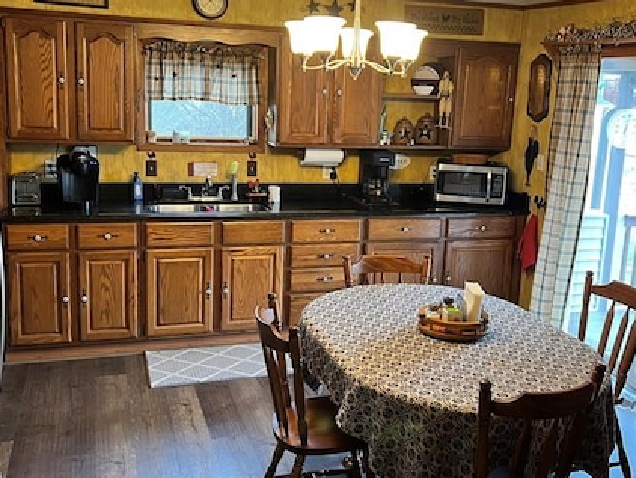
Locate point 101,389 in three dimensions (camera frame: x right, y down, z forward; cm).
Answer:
(-126, 88, 428)

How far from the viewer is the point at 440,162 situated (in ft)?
18.2

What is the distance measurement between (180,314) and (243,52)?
1967 millimetres

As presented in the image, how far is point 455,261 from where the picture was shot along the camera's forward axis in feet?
17.5

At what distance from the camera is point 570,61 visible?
15.3ft

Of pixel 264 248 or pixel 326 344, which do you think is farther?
pixel 264 248

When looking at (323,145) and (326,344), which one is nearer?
(326,344)

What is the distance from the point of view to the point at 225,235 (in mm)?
4829

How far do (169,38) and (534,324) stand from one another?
10.1 feet

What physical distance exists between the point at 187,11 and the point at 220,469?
9.78 ft

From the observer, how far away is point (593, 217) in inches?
193

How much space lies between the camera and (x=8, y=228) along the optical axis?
4433 millimetres

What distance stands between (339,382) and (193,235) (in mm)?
2326

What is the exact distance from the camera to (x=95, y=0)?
15.2 ft

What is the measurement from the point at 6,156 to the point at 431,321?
310cm

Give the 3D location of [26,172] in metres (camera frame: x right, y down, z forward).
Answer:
(-1.91, -0.44, 4.81)

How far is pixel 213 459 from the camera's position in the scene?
352 centimetres

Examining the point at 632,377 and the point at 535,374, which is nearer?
the point at 535,374

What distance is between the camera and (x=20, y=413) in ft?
13.0

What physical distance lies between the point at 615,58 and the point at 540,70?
2.67ft

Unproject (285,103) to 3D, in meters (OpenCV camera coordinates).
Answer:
(-0.23, -0.96, 5.05)

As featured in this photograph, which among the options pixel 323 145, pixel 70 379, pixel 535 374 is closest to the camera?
pixel 535 374

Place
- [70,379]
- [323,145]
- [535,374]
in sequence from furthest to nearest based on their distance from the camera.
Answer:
[323,145], [70,379], [535,374]
